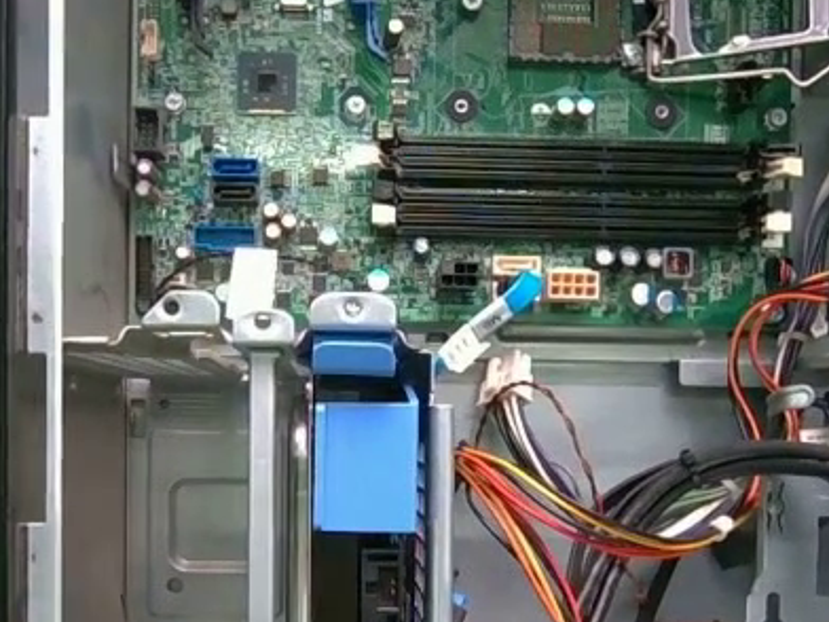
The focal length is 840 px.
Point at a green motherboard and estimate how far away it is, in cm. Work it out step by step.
Location: (455, 45)
Edges: (136, 119), (790, 124)
Span in pixels = √((790 - 136)² + (124 - 119)²) = 654 px
Physical span ≈ 24.3 cm
Distance = focal length · physical span / span in pixels = 840 · 24.3 / 654 = 31.2 cm
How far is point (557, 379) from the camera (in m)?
0.32
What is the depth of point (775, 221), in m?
0.29
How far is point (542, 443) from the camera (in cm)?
32.4
